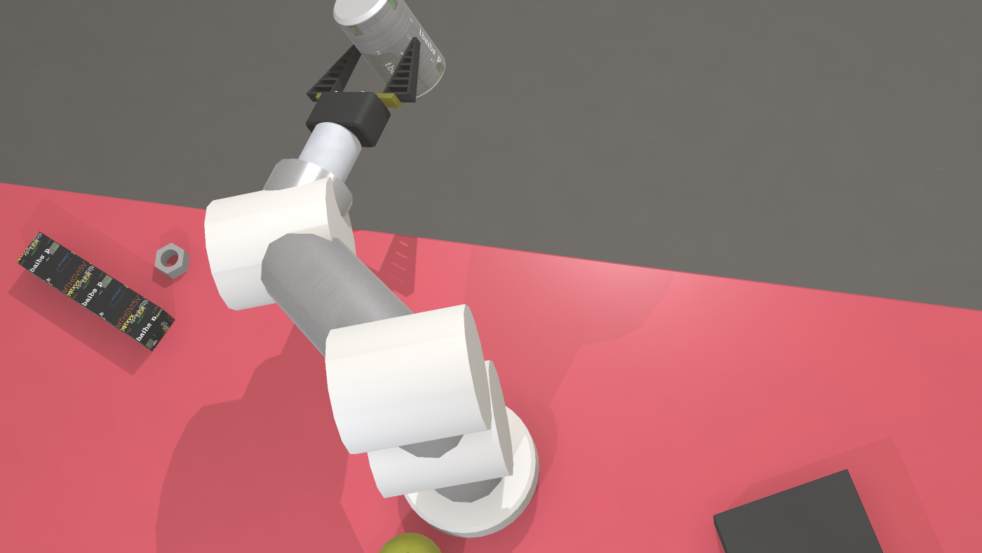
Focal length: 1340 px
<question>Does pixel [767, 51] appear closer to the camera than the can at [389, 38] in this picture?</question>
<answer>no</answer>
<question>need distance the can at [389, 38] to the nut at [166, 255]</question>
<answer>Approximately 1.2ft.</answer>
<question>Check whether the box at [96, 291] lies at a greater depth than pixel [445, 152].</question>
<answer>no</answer>
<question>Which sits in front relative to the camera, the nut at [166, 255] or pixel [424, 550]?</question>
<answer>Looks like pixel [424, 550].</answer>
